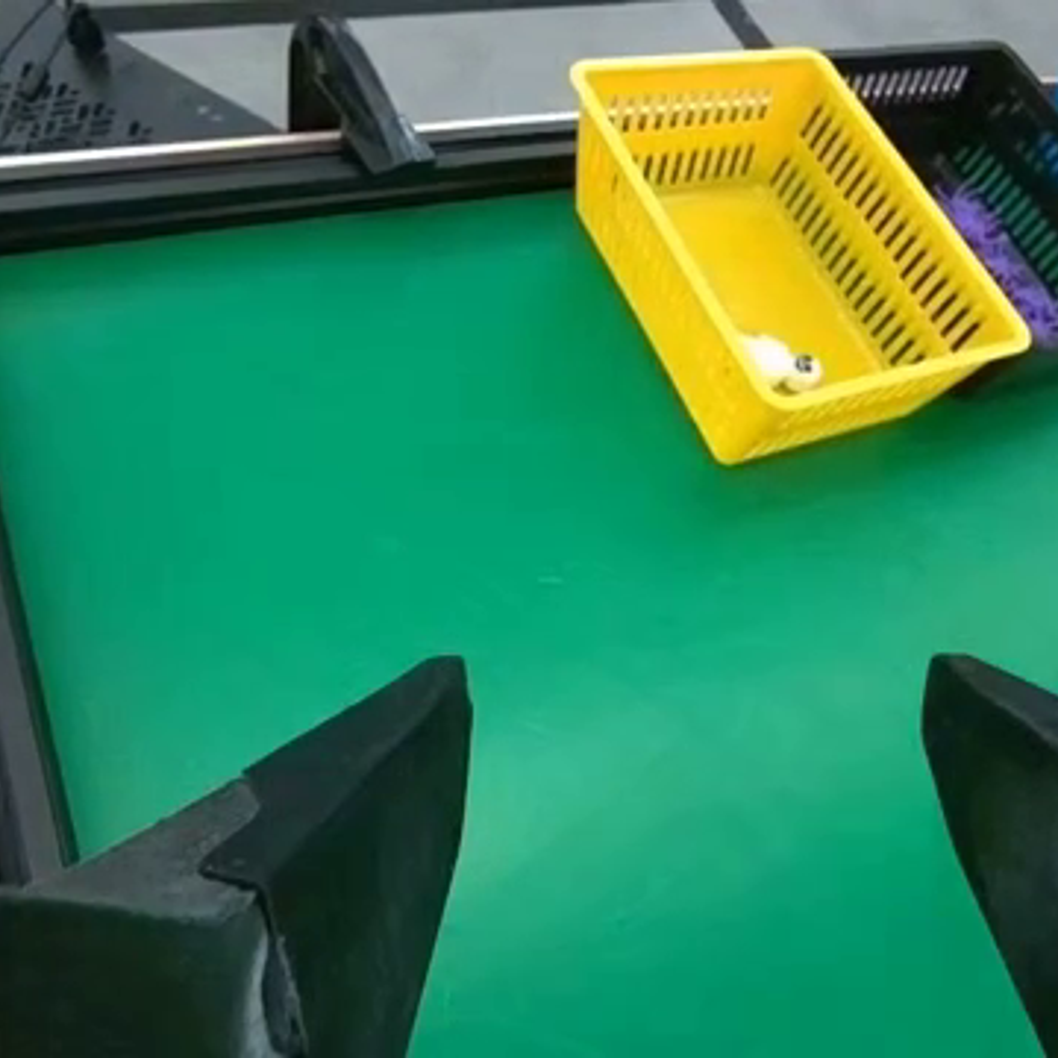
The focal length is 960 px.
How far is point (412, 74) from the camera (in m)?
1.571
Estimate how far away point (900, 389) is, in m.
0.311
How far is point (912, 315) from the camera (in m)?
0.350
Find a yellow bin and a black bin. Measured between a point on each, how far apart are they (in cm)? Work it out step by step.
Yellow bin: at (762, 218), depth ≈ 38.5 cm
Black bin: at (959, 104), depth ≈ 42.0 cm
Gap across the image ≈ 11.3 cm
Depth gap = 42.0 - 38.5 = 3.5 cm
Total distance = √(gap across the image² + depth gap²) = √(11.3² + 3.5²) = 11.8 cm
